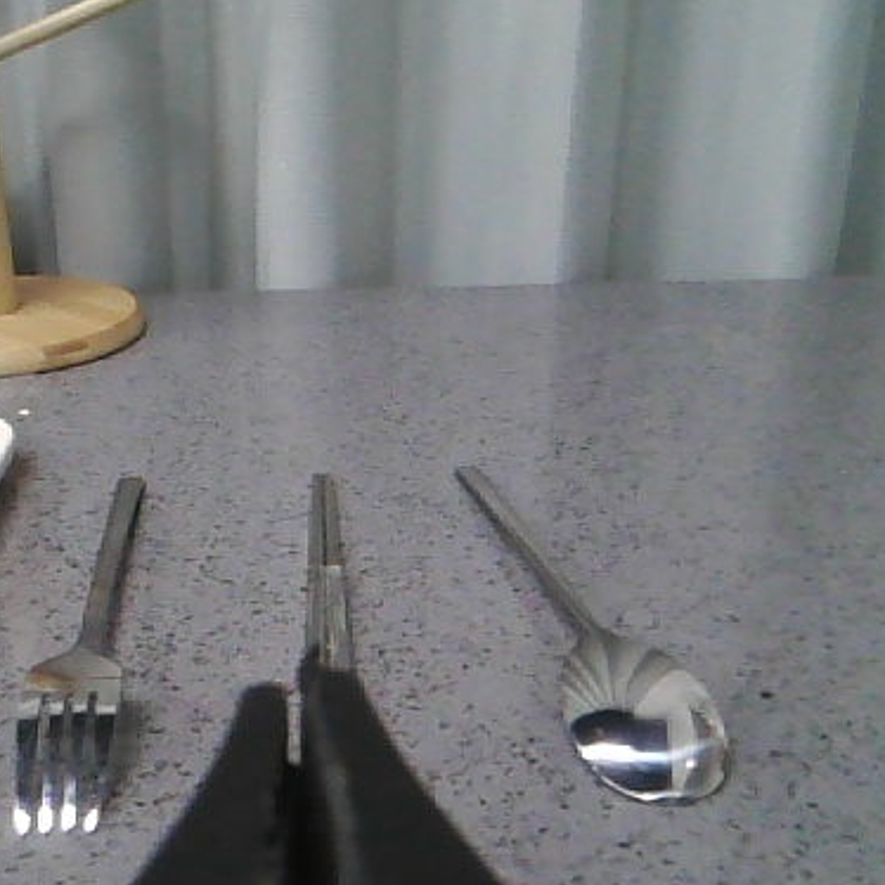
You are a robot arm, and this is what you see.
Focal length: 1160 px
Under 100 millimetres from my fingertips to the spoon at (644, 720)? no
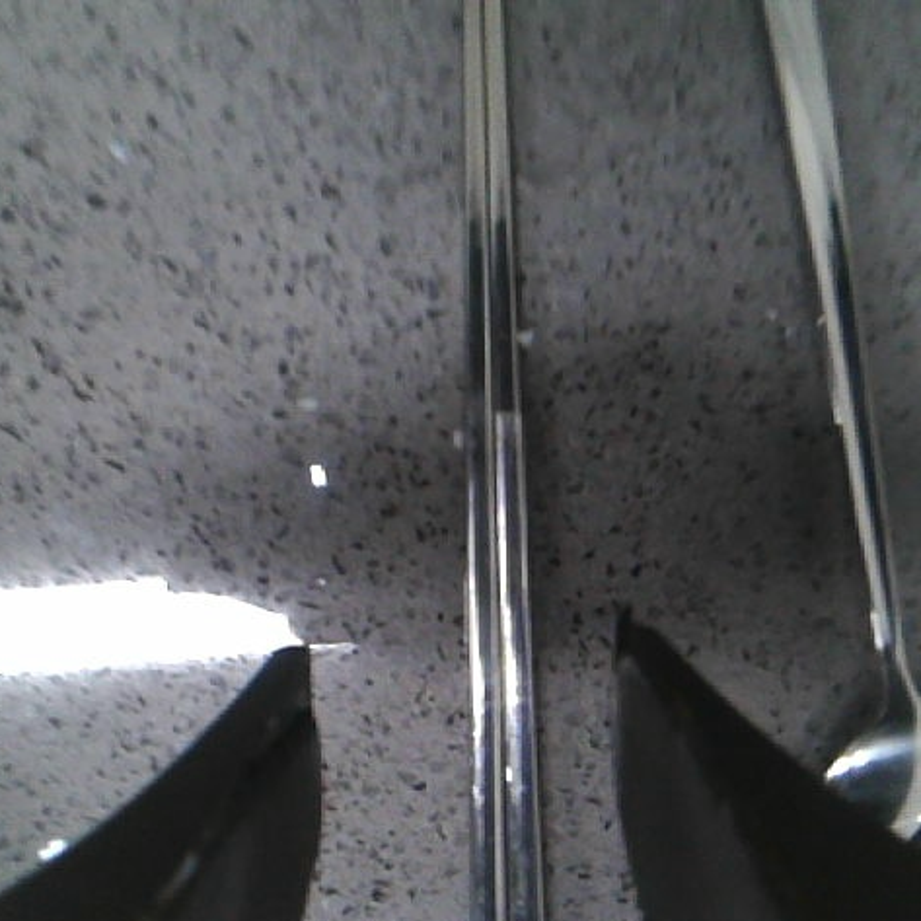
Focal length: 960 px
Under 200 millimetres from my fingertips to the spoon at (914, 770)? yes
